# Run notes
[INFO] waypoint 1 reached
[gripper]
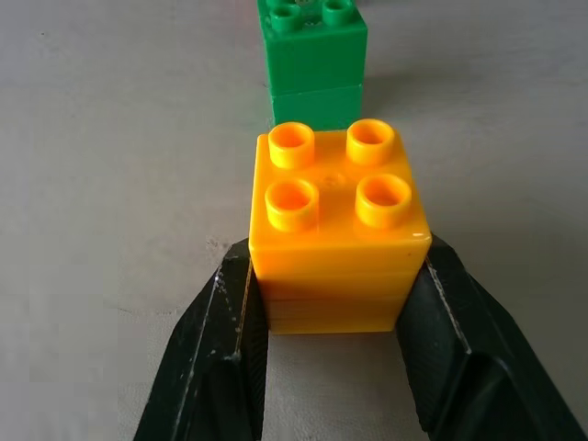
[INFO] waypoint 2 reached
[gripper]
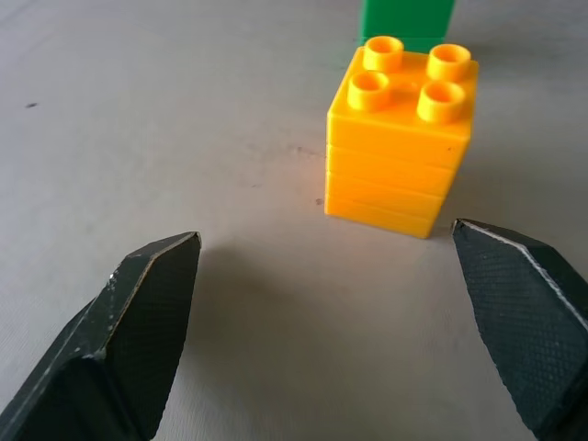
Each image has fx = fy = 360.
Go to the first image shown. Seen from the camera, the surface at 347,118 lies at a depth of fourteen centimetres.
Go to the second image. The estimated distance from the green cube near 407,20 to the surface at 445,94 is seven centimetres.
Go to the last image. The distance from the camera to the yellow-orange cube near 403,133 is eight centimetres.
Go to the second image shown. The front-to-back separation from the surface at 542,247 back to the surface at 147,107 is seven centimetres.
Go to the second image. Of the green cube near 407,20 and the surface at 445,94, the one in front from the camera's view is the surface at 445,94.
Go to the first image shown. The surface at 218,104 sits fourteen centimetres from the camera.
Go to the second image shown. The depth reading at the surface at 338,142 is nine centimetres.
